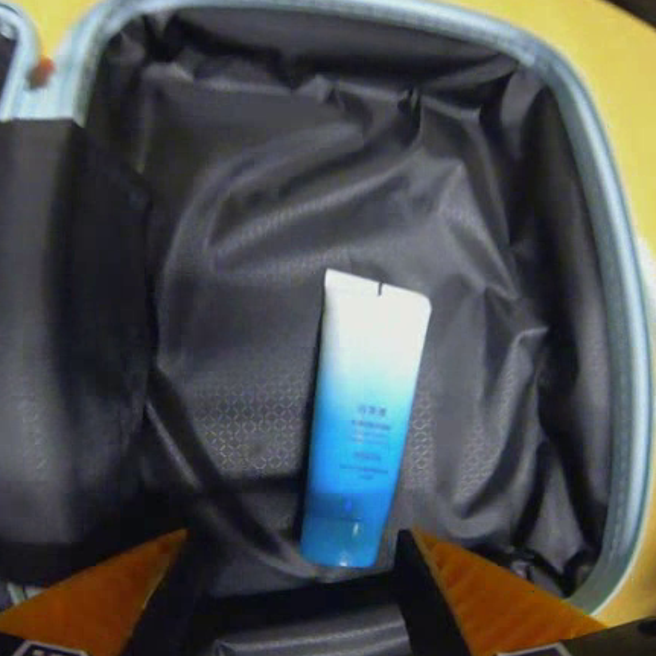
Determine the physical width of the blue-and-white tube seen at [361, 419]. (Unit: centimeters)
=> Roughly 3.8 cm.
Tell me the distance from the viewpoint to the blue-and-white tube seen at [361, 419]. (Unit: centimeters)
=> Roughly 18.0 cm.
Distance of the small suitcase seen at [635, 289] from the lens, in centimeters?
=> Roughly 15.8 cm.
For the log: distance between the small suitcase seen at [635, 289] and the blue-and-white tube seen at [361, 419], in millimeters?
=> Roughly 124 mm.
